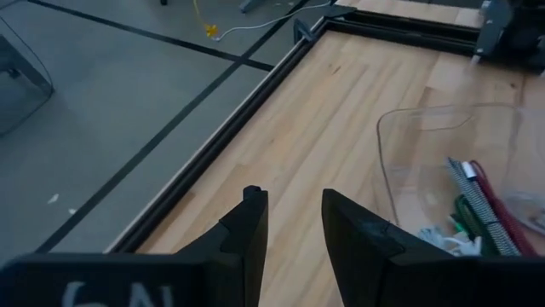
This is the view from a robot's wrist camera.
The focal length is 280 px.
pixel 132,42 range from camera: 2.55 m
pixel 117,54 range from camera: 2.45 m
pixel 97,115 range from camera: 1.95 m
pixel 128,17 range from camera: 2.90 m
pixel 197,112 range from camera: 1.83 m
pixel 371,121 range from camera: 0.46 m
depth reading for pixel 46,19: 3.09 m
